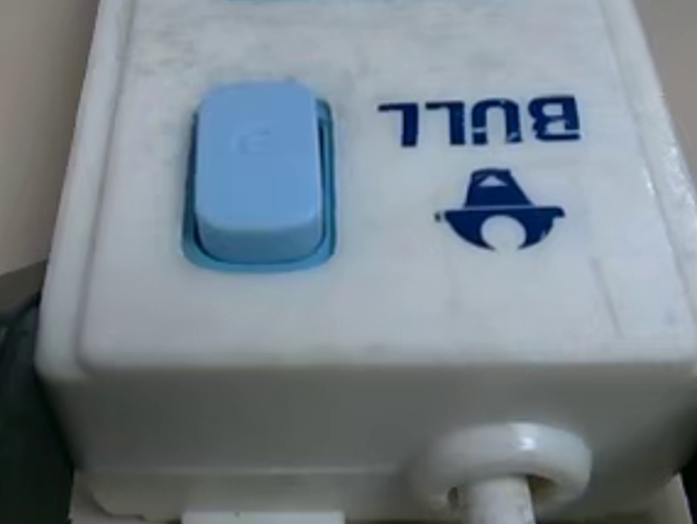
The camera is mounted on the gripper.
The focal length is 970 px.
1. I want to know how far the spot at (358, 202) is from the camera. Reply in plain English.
Around 8 centimeters.
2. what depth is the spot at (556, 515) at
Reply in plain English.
10 centimeters or so.
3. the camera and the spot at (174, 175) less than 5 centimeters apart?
no
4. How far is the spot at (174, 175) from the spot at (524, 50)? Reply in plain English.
About 4 centimeters.
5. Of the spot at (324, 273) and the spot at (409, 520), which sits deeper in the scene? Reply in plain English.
The spot at (409, 520) is the more distant one.
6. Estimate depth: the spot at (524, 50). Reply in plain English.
About 9 centimeters from the camera.
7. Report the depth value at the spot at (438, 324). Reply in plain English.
It's roughly 8 centimeters from the lens.
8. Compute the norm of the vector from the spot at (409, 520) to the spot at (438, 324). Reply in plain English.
Best guess: 3 centimeters.
